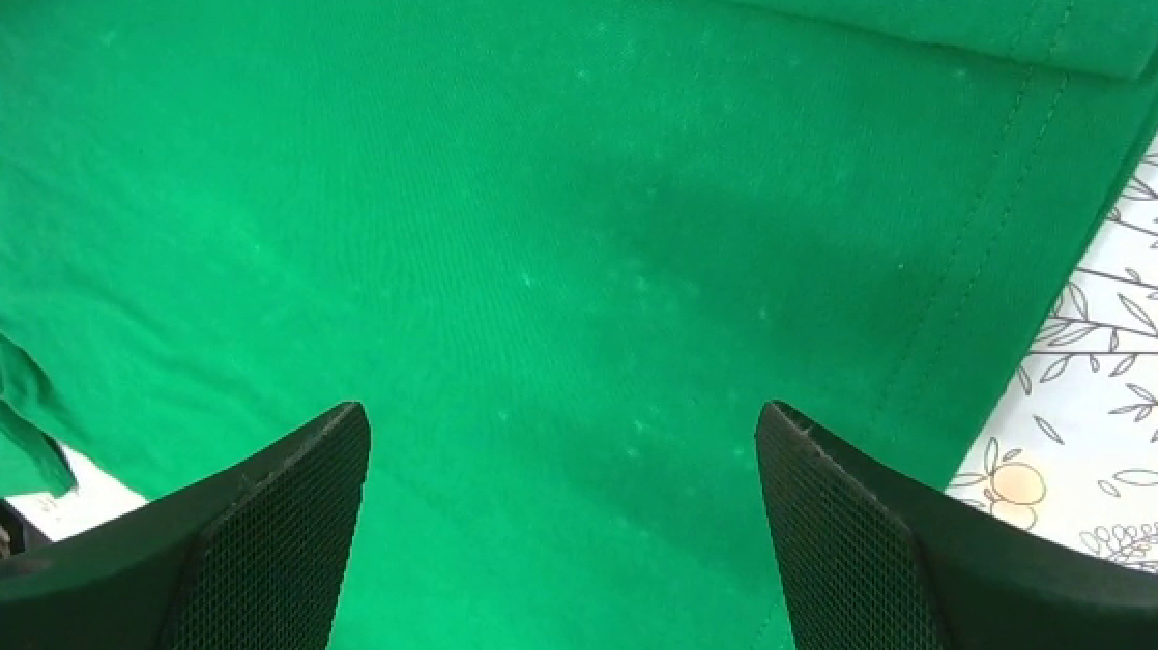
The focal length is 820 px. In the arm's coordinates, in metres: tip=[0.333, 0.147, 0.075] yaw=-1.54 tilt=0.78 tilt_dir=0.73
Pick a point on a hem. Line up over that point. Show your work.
Hem: pixel (982, 222)
Where the gripper would land: (699, 328)
Error right in the image ≈ 0.059 m
Error up in the image ≈ 0.032 m
Image right, in the arm's axes = (cos(yaw), sin(yaw)) = (cos(-1.54), sin(-1.54)) = (0.031, -1.000)
Image up, in the arm's axes = (-sin(yaw), cos(yaw)) = (1.000, 0.031)
Move = error right · image right + error up · image up = 0.059 · (0.031, -1.000) + 0.032 · (1.000, 0.031) = (0.034, -0.058) m
Goal = tip + move = (0.333, 0.147) + (0.034, -0.058) = (0.367, 0.089) m
Length of the move = √(0.034² + (-0.058)²) = 0.067 m
Lined up already (within 0.02 m)? 0.067 ≥ 0.02, so no
